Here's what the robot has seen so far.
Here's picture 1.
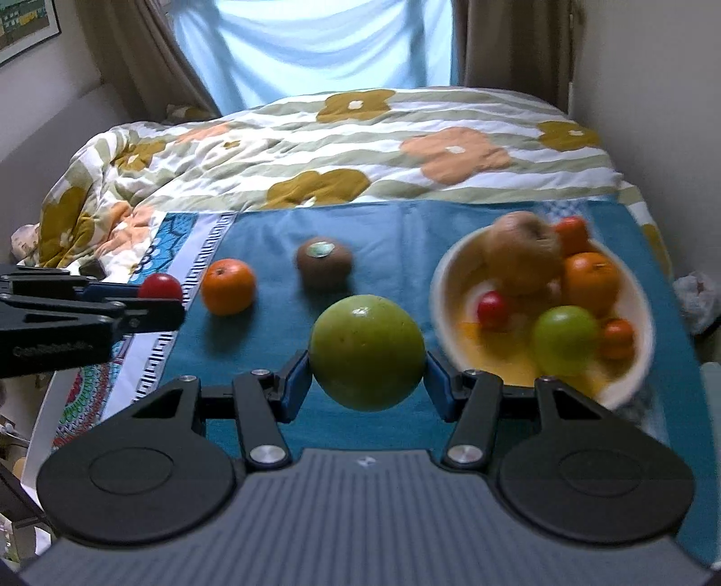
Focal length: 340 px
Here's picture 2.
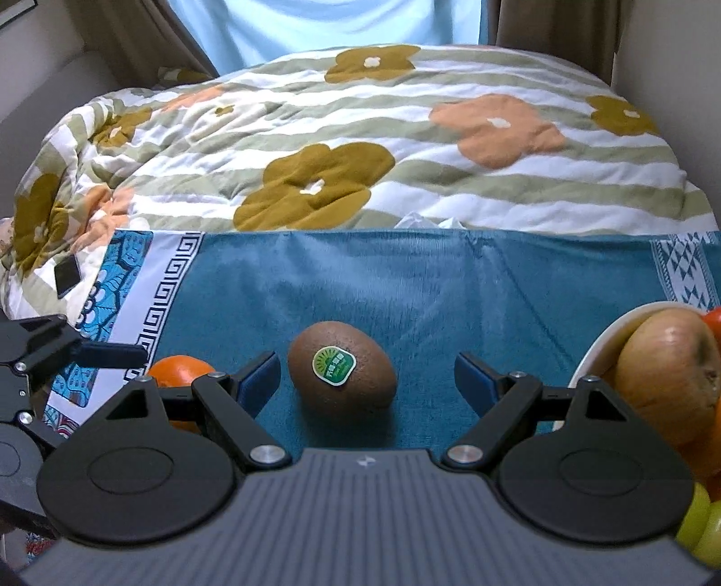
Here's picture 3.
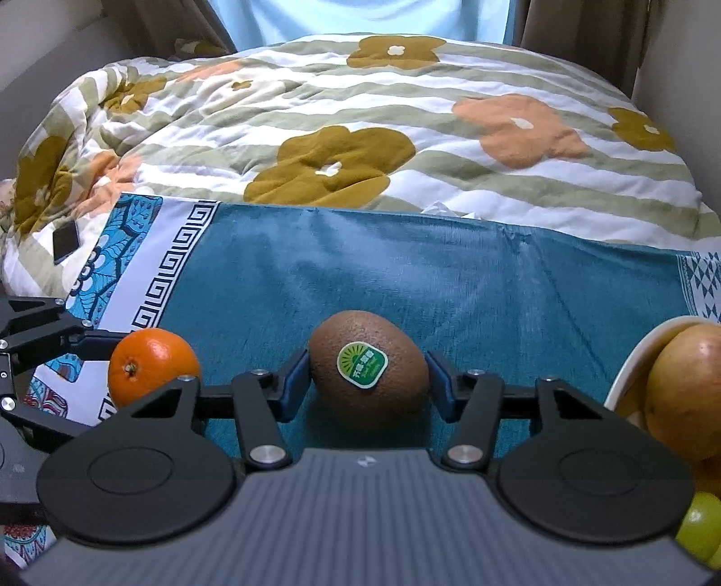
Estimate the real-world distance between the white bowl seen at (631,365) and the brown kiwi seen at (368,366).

13.3 centimetres

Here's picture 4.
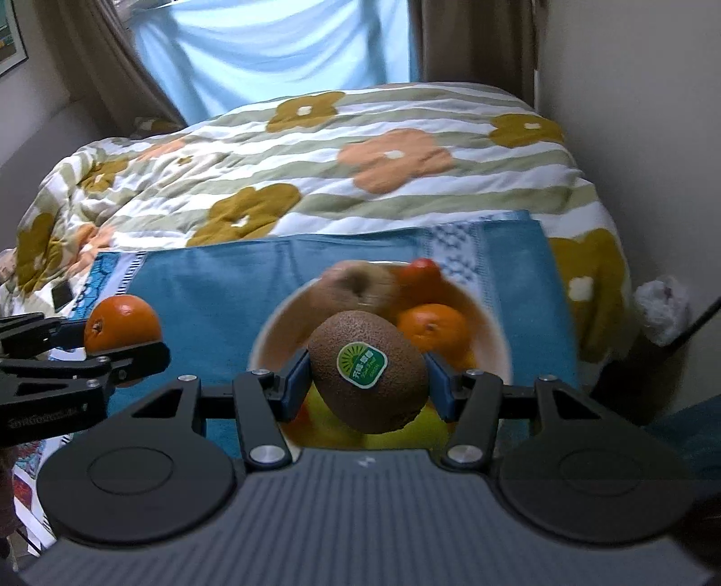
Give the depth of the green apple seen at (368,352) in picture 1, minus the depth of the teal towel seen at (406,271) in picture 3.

-9.4 centimetres

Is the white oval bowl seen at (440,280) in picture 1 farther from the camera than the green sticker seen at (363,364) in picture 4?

yep

